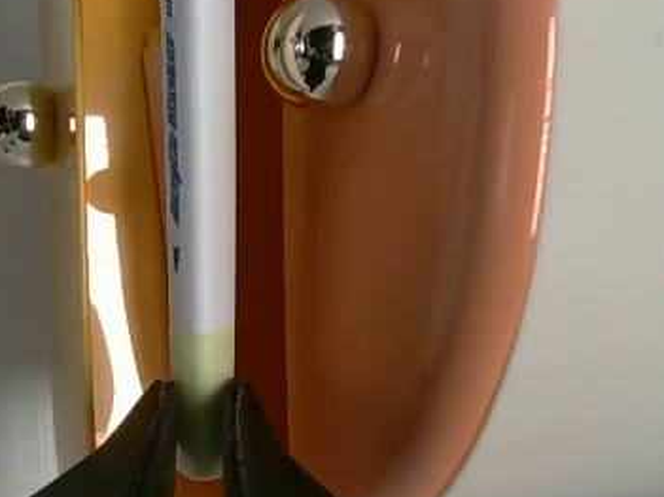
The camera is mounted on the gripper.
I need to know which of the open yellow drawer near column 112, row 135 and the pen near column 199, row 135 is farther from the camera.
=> The open yellow drawer.
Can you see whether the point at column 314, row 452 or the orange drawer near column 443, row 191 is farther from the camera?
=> The point at column 314, row 452.
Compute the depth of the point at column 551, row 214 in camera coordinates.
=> Approx. 0.116 m.
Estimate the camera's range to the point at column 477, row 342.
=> Approx. 0.120 m.
